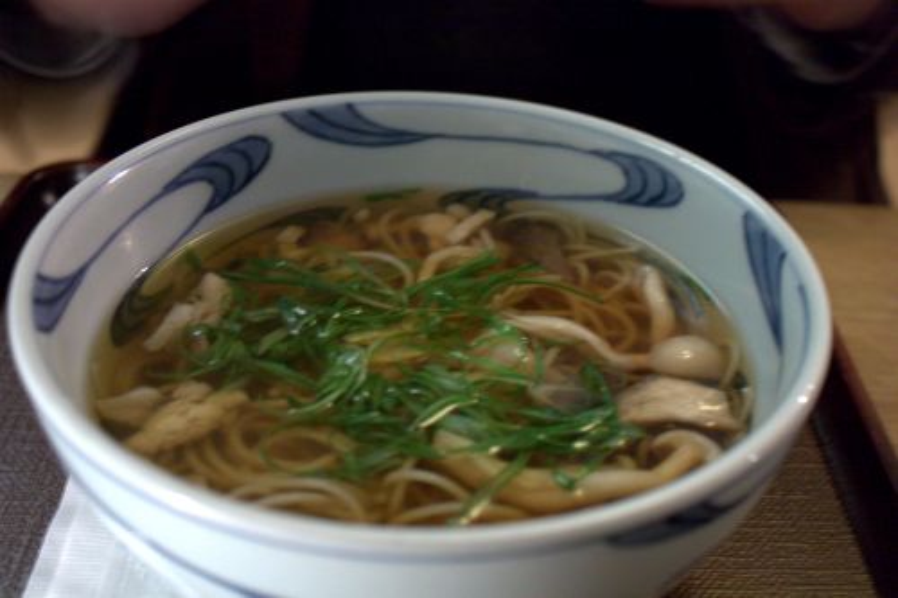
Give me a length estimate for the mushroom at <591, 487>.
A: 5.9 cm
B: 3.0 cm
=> A
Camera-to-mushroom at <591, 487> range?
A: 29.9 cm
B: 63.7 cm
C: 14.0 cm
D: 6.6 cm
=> A
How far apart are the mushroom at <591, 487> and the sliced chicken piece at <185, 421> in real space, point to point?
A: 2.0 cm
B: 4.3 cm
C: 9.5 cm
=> C
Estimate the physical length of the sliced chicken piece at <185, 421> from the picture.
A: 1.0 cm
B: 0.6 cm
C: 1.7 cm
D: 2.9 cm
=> D
